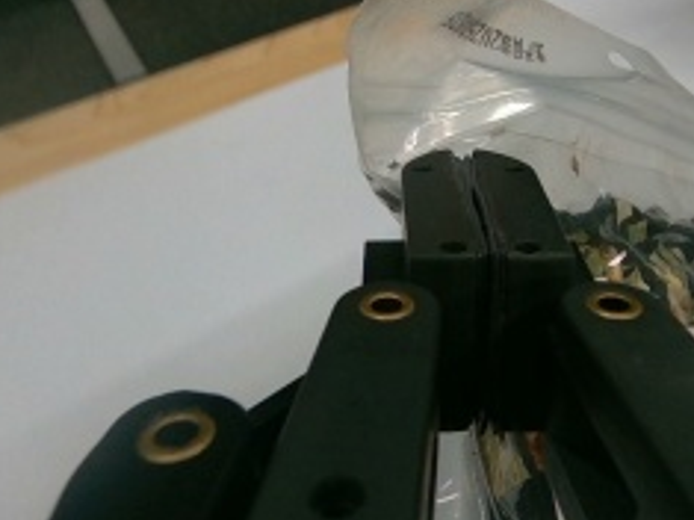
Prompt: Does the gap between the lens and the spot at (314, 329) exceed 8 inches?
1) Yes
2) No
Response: 1)

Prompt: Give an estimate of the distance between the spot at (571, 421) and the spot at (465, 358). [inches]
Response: 0.6 inches

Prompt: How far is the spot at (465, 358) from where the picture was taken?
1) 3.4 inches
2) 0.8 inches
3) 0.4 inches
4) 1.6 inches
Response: 1)

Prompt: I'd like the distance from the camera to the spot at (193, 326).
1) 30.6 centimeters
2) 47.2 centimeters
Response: 1)

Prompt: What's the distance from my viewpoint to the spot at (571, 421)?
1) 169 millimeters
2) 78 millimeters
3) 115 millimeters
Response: 2)

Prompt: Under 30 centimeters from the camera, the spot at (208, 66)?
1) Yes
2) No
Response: 2)

